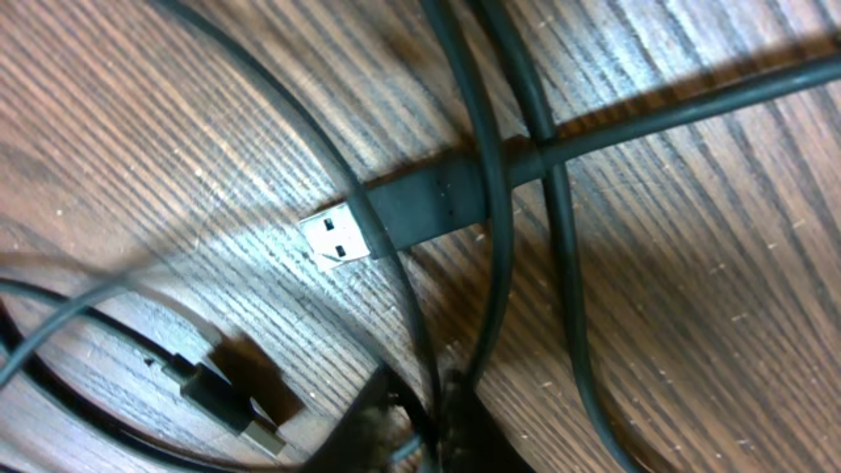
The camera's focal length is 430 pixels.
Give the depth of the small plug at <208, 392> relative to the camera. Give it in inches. 4.2 inches.
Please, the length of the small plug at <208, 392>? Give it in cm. 3.8 centimetres.
